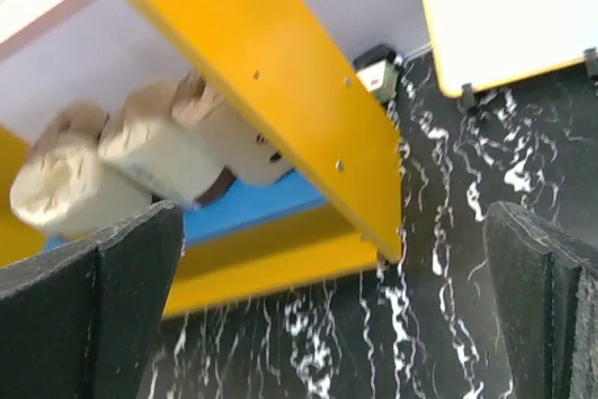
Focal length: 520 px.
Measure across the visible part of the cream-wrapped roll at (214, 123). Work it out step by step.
Real size ≈ 13.0 cm
Edge pixels: (178, 89), (274, 179)
Size in the image = √((274 − 178)² + (179 − 89)²) = 132 px
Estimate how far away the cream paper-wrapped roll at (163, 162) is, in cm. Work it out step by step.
Real size ≈ 13.0 cm
Edge pixels: (126, 100), (190, 206)
Size in the image = √((190 − 126)² + (206 − 100)²) = 124 px
Distance from the camera = focal length × real size ÷ size in the image = 520 × 13.0 ÷ 124 = 54.5 cm
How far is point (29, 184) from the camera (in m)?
0.54
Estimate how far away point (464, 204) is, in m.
0.58
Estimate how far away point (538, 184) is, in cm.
54.7
